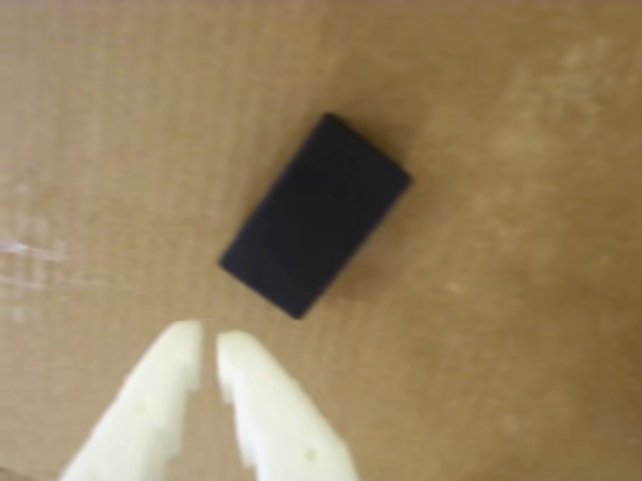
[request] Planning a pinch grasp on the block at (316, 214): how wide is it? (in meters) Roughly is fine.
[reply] 0.02 m wide.
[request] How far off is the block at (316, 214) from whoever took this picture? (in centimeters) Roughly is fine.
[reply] Somewhere near 18 cm.
